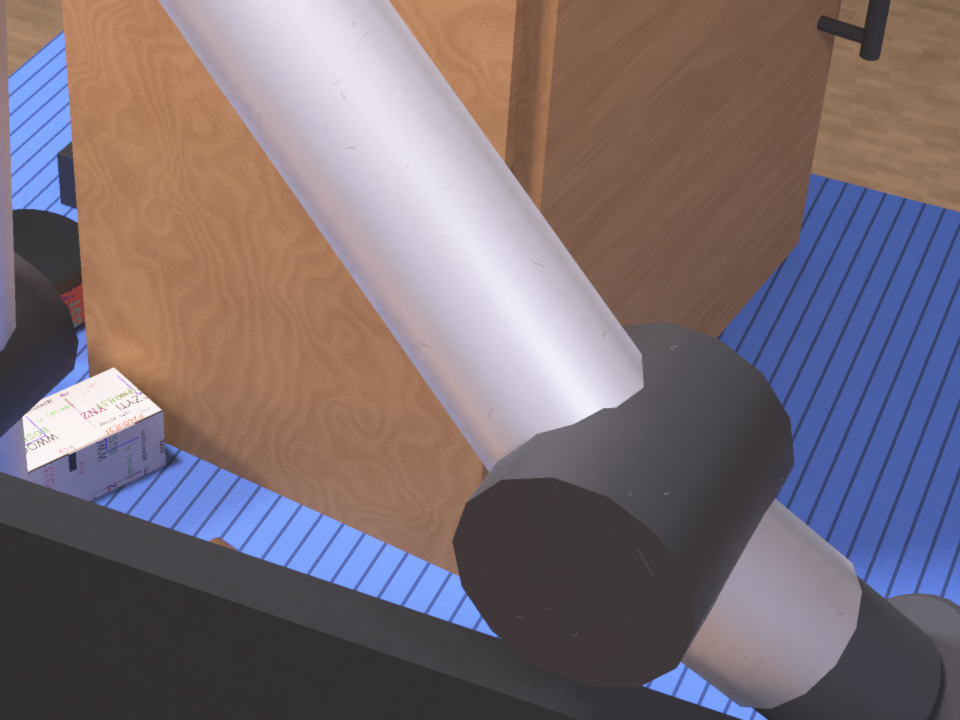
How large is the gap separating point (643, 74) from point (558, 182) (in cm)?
7.6

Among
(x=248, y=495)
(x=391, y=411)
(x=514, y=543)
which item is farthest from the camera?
(x=248, y=495)

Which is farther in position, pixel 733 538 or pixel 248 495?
pixel 248 495

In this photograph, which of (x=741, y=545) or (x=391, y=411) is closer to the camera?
(x=741, y=545)

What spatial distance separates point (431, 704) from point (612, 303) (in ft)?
1.341

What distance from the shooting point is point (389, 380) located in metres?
0.986

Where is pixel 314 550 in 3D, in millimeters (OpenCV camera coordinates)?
(-80, 92, 1040)

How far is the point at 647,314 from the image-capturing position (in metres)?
1.066

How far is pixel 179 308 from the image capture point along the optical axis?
40.78 inches

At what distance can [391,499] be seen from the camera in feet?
3.373

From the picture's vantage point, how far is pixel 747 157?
111.7cm

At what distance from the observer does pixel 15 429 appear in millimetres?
844

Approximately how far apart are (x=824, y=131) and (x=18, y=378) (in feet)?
7.254

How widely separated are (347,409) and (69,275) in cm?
21.6

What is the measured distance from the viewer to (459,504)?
3.297 feet

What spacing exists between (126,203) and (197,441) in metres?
0.134

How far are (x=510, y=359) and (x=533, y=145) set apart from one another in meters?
0.327

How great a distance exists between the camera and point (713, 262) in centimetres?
113.1

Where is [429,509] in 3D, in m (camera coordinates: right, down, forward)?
(-0.024, 0.070, 1.018)

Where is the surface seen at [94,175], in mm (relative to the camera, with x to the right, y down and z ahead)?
(-181, -87, 1018)

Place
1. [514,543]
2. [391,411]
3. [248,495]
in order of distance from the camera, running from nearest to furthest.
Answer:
[514,543] → [391,411] → [248,495]

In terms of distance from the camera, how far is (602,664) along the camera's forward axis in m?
0.569
